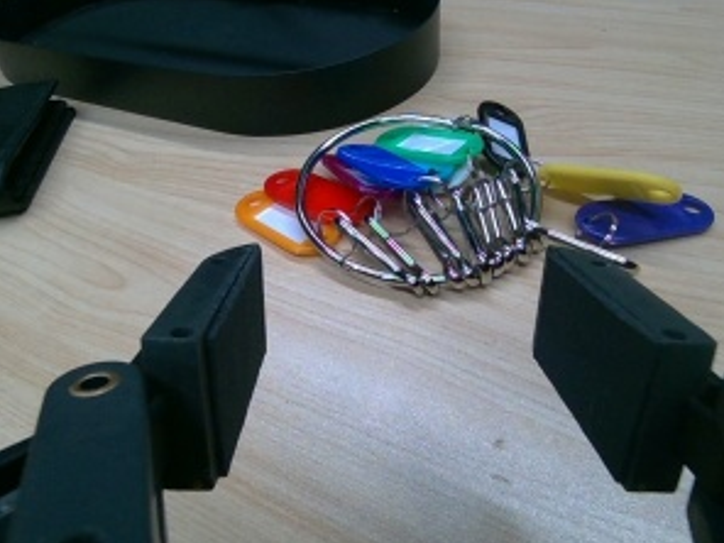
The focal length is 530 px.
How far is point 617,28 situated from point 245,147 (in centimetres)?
21.6

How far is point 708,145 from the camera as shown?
0.701 feet

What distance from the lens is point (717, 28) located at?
0.28 meters

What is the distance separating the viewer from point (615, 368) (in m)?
0.08

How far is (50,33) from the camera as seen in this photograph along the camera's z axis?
0.36 metres

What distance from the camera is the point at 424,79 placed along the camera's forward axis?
26.4 centimetres

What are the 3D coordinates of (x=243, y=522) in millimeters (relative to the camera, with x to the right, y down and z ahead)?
(-28, 60, 127)

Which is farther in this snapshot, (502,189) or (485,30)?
(485,30)

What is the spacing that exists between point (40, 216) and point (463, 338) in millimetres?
179

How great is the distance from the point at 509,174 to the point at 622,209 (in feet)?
0.13

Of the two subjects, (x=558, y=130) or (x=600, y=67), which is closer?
(x=558, y=130)

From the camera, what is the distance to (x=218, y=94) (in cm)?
23.6

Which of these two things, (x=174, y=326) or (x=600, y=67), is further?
(x=600, y=67)

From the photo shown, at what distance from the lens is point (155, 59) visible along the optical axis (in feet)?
1.03

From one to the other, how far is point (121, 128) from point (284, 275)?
143mm

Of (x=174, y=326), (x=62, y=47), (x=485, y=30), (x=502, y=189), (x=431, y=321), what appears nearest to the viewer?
(x=174, y=326)

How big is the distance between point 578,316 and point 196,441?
6.3 cm

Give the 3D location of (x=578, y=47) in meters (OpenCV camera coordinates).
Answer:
(0.116, -0.119, 0.282)

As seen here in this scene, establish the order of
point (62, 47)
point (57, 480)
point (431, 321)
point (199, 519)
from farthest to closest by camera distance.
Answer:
point (62, 47)
point (431, 321)
point (199, 519)
point (57, 480)

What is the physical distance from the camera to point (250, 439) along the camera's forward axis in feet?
0.47

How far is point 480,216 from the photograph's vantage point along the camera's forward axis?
0.18 meters

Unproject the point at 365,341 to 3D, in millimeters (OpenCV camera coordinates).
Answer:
(1, 21, 161)

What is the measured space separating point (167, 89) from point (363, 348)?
16.7 centimetres
